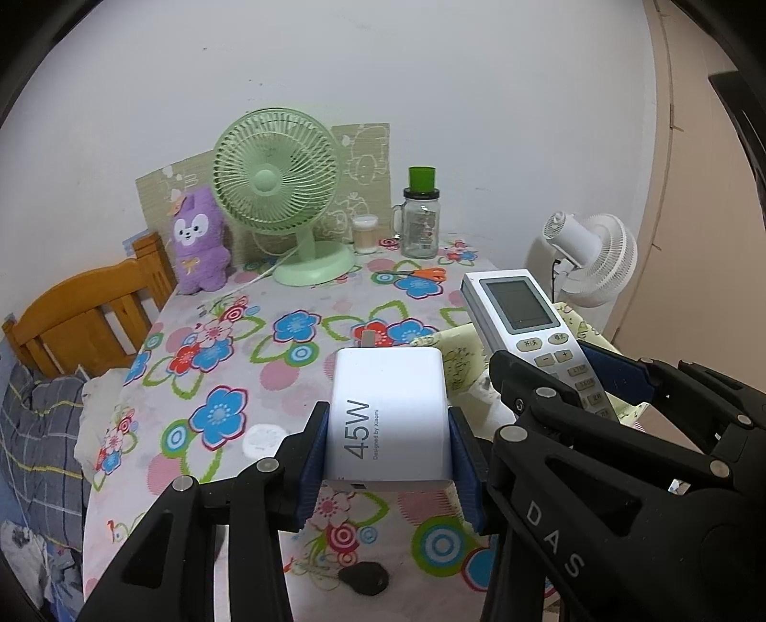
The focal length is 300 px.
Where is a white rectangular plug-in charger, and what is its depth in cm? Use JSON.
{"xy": [389, 428], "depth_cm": 10.0}
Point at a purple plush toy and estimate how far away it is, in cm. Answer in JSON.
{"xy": [203, 258], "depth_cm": 49.4}
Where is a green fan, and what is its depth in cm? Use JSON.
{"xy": [275, 161], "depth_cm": 34.2}
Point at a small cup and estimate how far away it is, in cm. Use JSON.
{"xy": [365, 225], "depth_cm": 57.9}
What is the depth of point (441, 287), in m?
0.499
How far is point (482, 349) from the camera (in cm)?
27.4
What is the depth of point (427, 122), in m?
0.529
